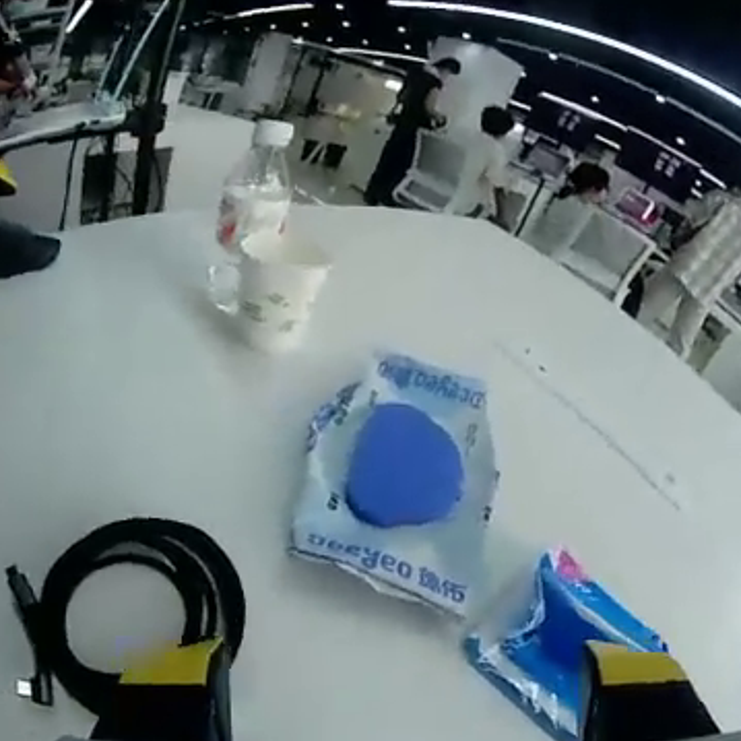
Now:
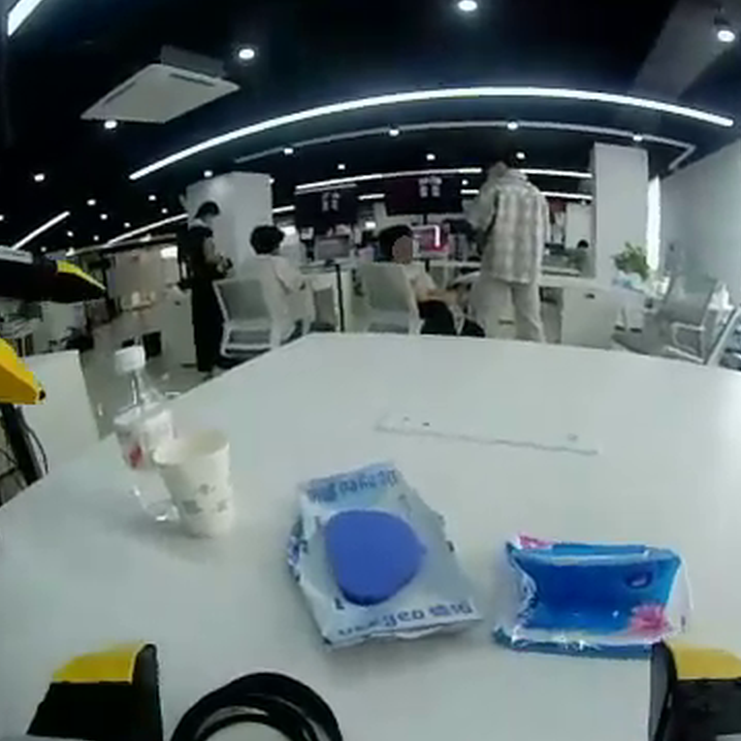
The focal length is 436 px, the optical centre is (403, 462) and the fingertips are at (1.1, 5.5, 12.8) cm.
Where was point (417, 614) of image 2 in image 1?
[404, 569]
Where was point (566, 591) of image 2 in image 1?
[566, 645]
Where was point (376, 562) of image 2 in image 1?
[402, 480]
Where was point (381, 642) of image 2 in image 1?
[346, 578]
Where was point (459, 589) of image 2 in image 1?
[466, 569]
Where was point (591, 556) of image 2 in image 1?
[617, 628]
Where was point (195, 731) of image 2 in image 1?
[98, 552]
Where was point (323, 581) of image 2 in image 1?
[335, 464]
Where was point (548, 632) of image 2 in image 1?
[521, 675]
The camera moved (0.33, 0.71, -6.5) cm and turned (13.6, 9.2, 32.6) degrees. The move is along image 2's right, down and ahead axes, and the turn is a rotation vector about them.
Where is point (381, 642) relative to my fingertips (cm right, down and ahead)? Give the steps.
Same point in image 1: (346, 578)
Lens distortion: too large to triangulate
Estimated depth ≈ 27.6 cm
Right of the camera ≈ -1.5 cm
Down from the camera ≈ 12.2 cm
From the fingertips = (right, down, depth) - fingertips = (-1.5, 12.2, 27.6) - (1.1, 5.5, 12.8) = (-2.6, 6.7, 14.8) cm
If I closed now, would that point be between the fingertips? no
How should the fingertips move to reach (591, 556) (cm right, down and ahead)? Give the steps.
Same point in image 1: (617, 628)
Lens distortion: too large to triangulate
Estimated depth ≈ 27.3 cm
Right of the camera ≈ 12.8 cm
Down from the camera ≈ 6.4 cm
From the fingertips = (right, down, depth) - fingertips = (12.8, 6.4, 27.3) - (1.1, 5.5, 12.8) = (11.7, 0.9, 14.5) cm
If I closed now, would that point be between the fingertips? no
